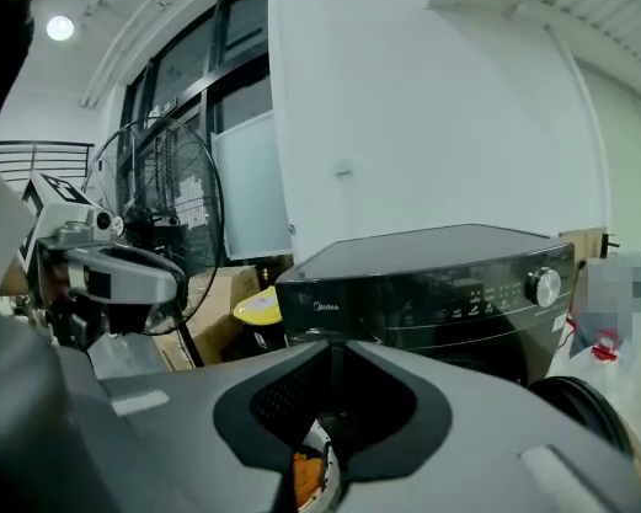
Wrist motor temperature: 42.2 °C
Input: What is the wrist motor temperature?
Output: The wrist motor temperature is 42.2 °C.
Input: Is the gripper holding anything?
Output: Not clearly; something white and orange shows in its opening.
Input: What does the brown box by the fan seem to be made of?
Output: It seems to be made of cardboard.
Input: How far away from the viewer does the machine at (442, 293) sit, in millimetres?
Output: I'd estimate 245 mm.
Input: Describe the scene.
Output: A grey robot gripper is in the foreground of a white-walled indoor space, with a dark Midea appliance with a control panel and a silver knob just beyond it. To the left are another robot gripper, a large round fan, a cardboard box and a container with a yellow top. Tall dark-framed windows stand behind them, and part of the right side is blurred out.
